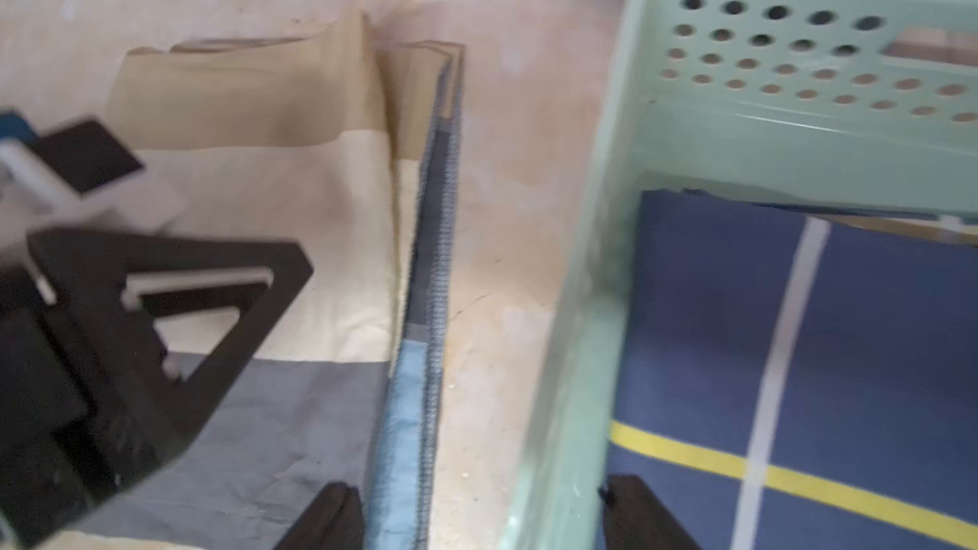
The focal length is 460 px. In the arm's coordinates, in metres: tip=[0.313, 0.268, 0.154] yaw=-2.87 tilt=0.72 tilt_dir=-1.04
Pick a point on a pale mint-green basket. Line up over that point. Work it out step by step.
Pale mint-green basket: at (763, 102)
Where the gripper would land: (533, 435)
Offset right in the image ≈ 0.116 m
Offset up in the image ≈ 0.147 m
Image right, in the arm's axes = (cos(yaw), sin(yaw)) = (cos(-2.87), sin(-2.87)) = (-0.963, -0.268)
Image up, in the arm's axes = (-sin(yaw), cos(yaw)) = (0.268, -0.963)
Move = offset right · image right + offset up · image up = 0.116 · (-0.963, -0.268) + 0.147 · (0.268, -0.963) = (-0.072, -0.173) m
Target = tip + move = (0.313, 0.268) + (-0.072, -0.173) = (0.241, 0.095) m
Distance to move = √((-0.072)² + (-0.173)²) = 0.187 m
Already lined up (within 0.02 m)? 0.187 ≥ 0.02, so no
